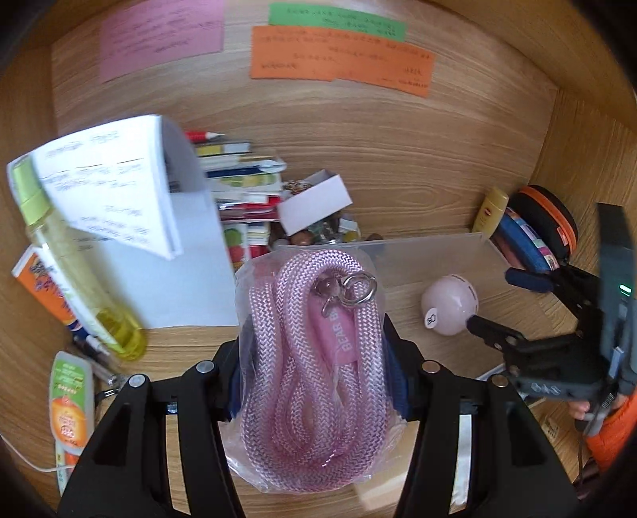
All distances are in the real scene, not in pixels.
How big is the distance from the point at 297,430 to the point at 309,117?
0.891ft

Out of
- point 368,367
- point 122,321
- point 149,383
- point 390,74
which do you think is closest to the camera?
point 149,383

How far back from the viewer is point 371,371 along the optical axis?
90 millimetres

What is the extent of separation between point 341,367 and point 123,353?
227 mm

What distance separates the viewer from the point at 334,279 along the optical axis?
0.351ft

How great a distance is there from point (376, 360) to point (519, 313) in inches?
12.75

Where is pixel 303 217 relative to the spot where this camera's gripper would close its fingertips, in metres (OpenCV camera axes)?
(-0.013, -0.074, 0.104)

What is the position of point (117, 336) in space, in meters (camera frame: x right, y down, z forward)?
(-0.187, 0.074, 0.163)

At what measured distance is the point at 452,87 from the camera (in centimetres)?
22.4

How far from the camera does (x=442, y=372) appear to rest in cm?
7.1

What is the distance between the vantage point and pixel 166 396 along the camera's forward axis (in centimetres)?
6.4

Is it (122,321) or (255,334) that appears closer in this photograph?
(255,334)

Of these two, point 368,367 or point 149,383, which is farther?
point 368,367

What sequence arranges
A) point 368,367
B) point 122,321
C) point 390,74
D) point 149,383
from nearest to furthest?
1. point 149,383
2. point 368,367
3. point 122,321
4. point 390,74

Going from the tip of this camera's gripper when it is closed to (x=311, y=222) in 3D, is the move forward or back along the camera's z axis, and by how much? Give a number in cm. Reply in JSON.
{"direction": "forward", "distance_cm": 10.8}

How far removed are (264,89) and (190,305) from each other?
228 millimetres

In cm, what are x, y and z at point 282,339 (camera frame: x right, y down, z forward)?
(-1.5, 3.4, 9.8)

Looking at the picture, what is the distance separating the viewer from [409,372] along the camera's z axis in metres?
0.075

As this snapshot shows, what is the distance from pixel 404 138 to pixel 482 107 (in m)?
0.146

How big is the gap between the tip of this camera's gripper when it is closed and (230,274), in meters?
0.095

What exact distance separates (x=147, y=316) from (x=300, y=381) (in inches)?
8.11

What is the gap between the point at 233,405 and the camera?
0.226 ft

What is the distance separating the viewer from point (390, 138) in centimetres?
27.0

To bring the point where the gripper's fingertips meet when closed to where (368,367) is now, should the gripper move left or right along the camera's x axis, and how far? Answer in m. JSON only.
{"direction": "right", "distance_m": 0.021}

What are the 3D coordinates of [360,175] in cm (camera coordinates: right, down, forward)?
(5.4, -10.5, 29.8)

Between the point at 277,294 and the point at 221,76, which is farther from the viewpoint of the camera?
the point at 221,76

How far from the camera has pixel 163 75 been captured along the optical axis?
15.8 centimetres
